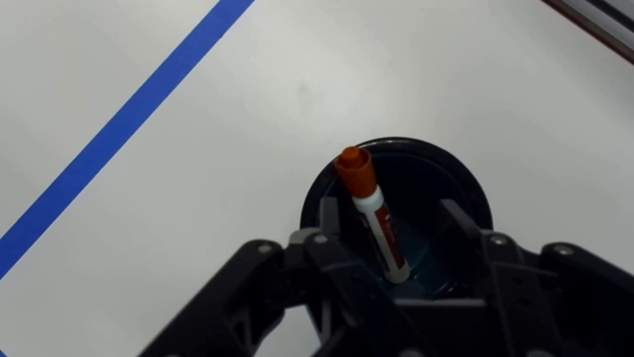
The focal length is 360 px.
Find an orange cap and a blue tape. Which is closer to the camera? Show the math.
Orange cap: at (353, 162), depth ≈ 18.3 cm
Blue tape: at (31, 224), depth ≈ 29.2 cm
Depths: 18.3 < 29.2
Answer: orange cap
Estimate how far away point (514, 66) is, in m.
0.296
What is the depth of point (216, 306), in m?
0.092
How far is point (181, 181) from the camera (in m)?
0.293
